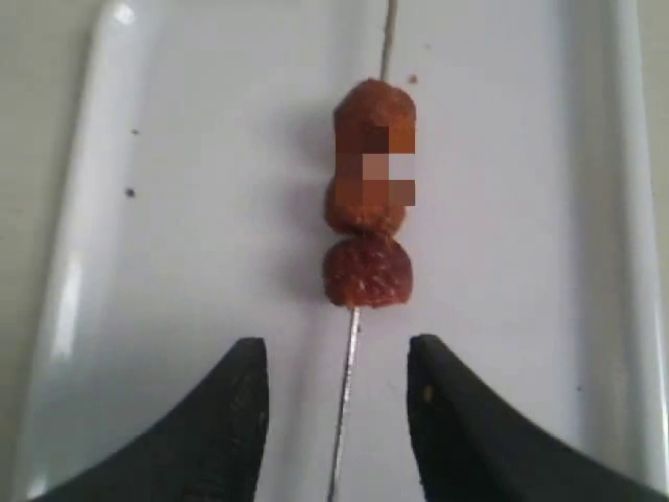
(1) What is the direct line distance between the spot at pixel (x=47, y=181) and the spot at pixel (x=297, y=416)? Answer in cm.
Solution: 13.3 cm
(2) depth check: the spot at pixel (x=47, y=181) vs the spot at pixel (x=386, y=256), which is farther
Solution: the spot at pixel (x=47, y=181)
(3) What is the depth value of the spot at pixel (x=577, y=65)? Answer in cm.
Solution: 16.5 cm
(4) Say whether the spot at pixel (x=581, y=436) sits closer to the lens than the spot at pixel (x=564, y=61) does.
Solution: yes
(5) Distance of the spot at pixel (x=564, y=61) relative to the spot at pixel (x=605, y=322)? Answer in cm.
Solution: 8.3 cm
